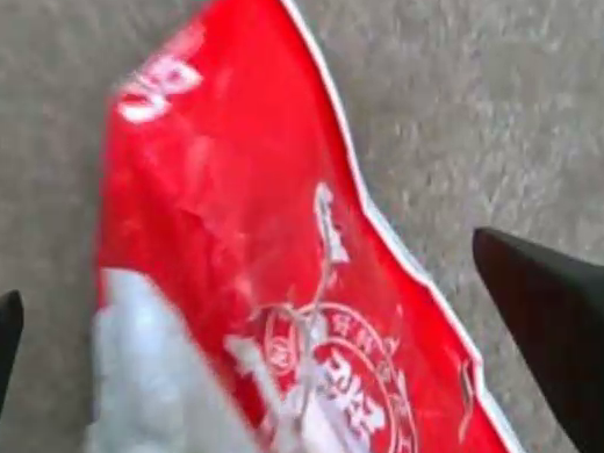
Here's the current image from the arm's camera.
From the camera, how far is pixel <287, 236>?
5.2 inches
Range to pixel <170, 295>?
4.9 inches
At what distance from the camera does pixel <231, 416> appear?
5.0 inches
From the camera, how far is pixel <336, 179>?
5.7 inches
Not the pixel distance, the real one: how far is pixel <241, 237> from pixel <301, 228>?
0.6 inches
